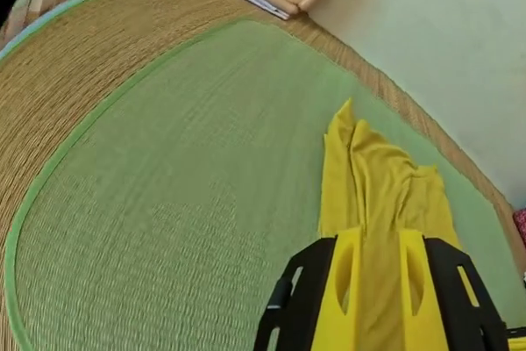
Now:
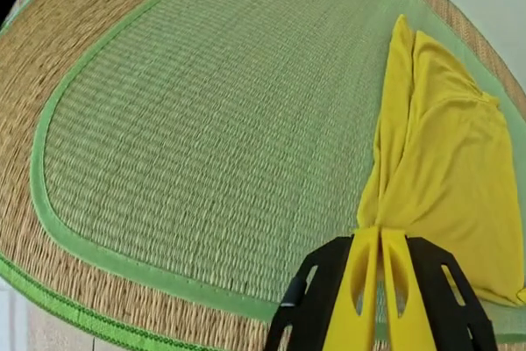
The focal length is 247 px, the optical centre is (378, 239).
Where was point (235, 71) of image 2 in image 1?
[184, 189]
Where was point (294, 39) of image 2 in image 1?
[236, 145]
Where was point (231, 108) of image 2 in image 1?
[185, 229]
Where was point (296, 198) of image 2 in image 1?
[254, 310]
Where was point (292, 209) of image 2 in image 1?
[252, 321]
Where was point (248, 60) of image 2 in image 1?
[195, 176]
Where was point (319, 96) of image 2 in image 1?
[263, 205]
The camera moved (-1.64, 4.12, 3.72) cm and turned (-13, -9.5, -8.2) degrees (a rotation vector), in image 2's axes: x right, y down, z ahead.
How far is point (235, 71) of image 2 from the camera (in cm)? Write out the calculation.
Match in image 1: (184, 189)
Lens distortion: too large to triangulate
Depth ≈ 20.5 cm
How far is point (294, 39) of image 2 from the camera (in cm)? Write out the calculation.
Match in image 1: (236, 145)
Lens distortion: too large to triangulate
Depth ≈ 25.8 cm
